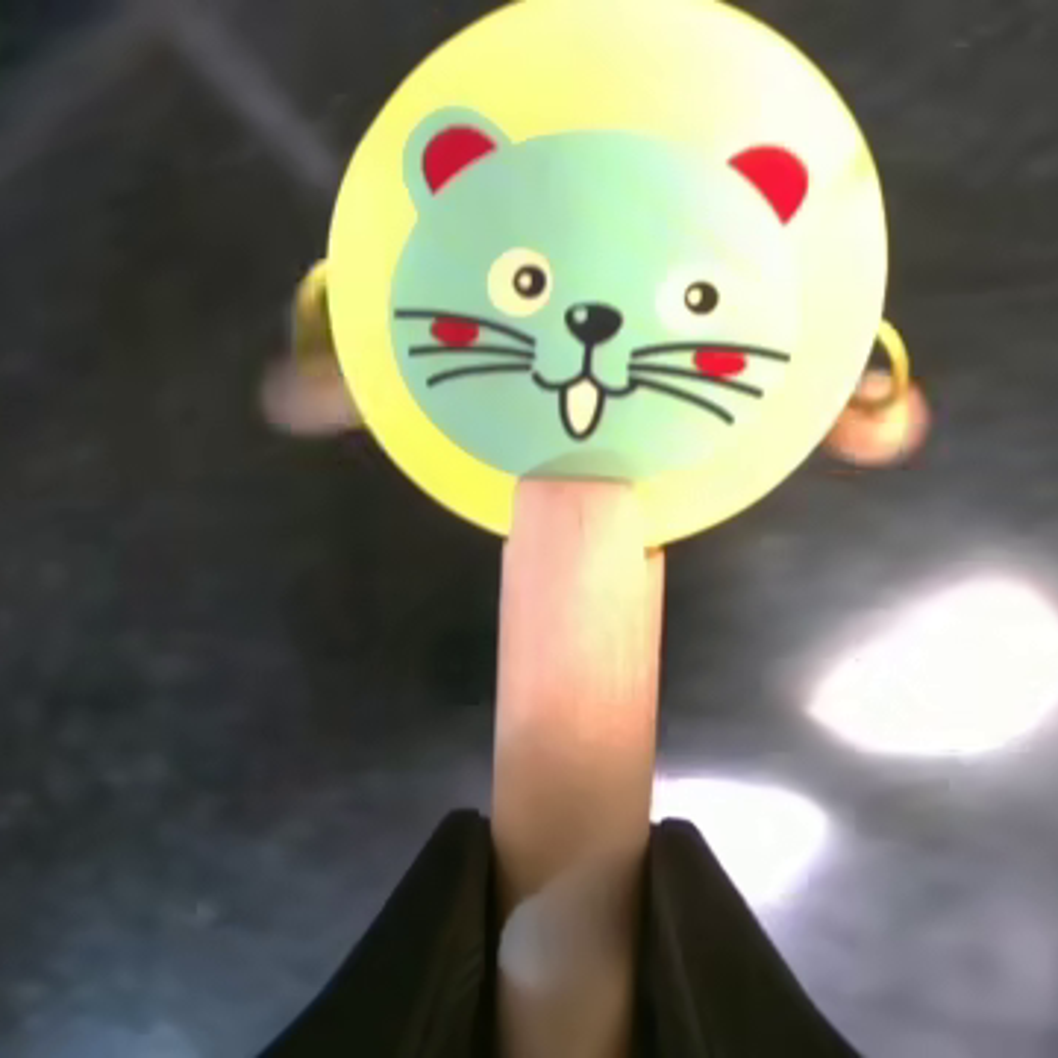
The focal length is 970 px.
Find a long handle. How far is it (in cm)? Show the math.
Location: (583, 577)
Edge pixels: (496, 767), (651, 774)
Size in the image = √((651 - 496)² + (774 - 767)²) = 155 px
Real size ≈ 1.5 cm
Depth = focal length · real size / size in the image = 970 · 1.5 / 155 = 9.4 cm
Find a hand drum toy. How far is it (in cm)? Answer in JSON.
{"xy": [595, 283], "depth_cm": 8.7}
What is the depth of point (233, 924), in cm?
19.4
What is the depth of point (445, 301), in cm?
9.2
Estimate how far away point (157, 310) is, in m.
0.191
